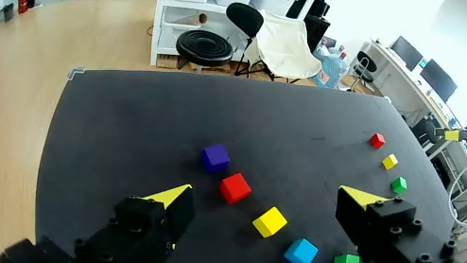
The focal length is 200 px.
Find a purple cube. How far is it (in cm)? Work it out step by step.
Pixel: (216, 159)
Opposite edges: (212, 146), (219, 171)
Apparent span = sqrt((219 - 212)**2 + (171 - 146)**2) = 26 px
True span ~ 3.7 cm
Distance from the camera = focal length * true span / apparent span = 200 * 3.7 / 26 = 28.5 cm
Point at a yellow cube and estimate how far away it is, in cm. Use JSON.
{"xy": [270, 220], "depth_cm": 24.0}
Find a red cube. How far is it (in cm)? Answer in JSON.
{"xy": [234, 187], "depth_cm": 25.3}
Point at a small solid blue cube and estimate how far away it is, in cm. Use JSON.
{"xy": [302, 253], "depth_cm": 21.9}
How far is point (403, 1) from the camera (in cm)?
215.8
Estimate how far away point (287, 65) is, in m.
1.509
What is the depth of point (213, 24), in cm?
176.7
